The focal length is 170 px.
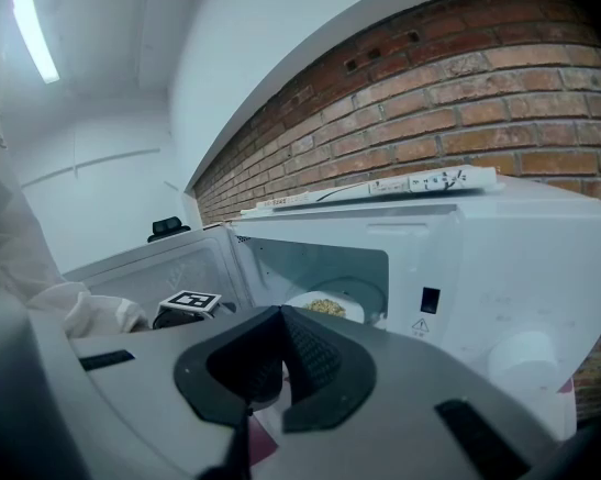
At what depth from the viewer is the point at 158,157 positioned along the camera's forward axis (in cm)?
160.6

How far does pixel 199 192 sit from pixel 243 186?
1.229 metres

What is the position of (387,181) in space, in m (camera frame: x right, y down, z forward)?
(0.062, -0.040, 0.106)

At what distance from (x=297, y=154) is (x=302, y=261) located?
40.9 centimetres

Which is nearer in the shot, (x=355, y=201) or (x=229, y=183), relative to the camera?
(x=355, y=201)

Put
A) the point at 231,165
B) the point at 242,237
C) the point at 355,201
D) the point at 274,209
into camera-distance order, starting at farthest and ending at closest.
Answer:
the point at 231,165 > the point at 242,237 > the point at 274,209 > the point at 355,201

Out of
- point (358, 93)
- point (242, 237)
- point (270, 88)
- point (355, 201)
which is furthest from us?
point (270, 88)

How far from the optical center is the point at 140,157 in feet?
4.712

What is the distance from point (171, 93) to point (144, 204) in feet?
4.890

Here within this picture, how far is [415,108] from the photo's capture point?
11.32 inches

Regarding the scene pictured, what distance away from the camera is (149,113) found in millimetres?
1366

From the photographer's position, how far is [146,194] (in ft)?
5.209

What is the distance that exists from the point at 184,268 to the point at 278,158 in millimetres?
587

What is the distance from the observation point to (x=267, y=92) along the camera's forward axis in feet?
1.549

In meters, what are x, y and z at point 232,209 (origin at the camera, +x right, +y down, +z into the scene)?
(-0.518, -0.231, 1.180)

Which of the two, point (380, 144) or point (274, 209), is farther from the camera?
point (380, 144)

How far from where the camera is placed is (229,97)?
0.538 meters

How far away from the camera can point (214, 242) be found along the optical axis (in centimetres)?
29.9

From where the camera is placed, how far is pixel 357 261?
421 mm

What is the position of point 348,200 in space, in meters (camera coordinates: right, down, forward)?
(0.041, -0.033, 0.136)

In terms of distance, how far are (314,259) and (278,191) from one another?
0.397 metres

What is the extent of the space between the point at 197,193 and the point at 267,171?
166.7cm

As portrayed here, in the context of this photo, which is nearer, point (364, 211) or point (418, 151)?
point (364, 211)
